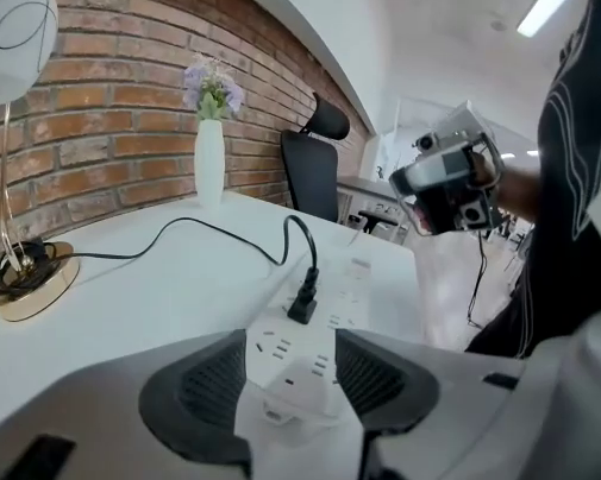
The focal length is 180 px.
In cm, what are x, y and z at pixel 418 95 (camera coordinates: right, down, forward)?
(170.6, -208.5, 192.1)

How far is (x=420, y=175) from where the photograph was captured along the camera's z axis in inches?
5.06

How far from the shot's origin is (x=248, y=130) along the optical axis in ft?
1.940

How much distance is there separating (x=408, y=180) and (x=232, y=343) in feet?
0.561

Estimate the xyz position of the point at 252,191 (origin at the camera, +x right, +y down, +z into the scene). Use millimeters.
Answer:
(-203, -207, 742)

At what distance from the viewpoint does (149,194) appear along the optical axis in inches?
14.55

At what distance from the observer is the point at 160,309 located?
15.0 cm

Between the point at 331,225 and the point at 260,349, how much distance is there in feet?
1.178

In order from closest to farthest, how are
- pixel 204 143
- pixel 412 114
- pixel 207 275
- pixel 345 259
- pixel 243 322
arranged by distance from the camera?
pixel 243 322 < pixel 207 275 < pixel 345 259 < pixel 204 143 < pixel 412 114

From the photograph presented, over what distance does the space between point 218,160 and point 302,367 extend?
43.8 centimetres

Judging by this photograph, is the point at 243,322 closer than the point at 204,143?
Yes

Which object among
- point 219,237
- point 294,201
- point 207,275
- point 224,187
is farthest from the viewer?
point 294,201

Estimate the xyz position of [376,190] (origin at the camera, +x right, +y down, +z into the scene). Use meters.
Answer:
(0.604, -0.392, 1.346)

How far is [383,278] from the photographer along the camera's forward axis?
0.261 metres

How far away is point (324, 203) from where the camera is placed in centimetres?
95.8

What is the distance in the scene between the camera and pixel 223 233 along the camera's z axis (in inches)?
12.38

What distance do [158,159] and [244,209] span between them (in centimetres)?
26.2

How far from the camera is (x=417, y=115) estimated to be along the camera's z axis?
3489 millimetres

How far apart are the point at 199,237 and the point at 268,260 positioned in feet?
0.452

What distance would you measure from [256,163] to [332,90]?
0.876 metres

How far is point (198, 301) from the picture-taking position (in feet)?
0.565

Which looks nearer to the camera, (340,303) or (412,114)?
(340,303)

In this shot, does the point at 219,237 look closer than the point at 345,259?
No
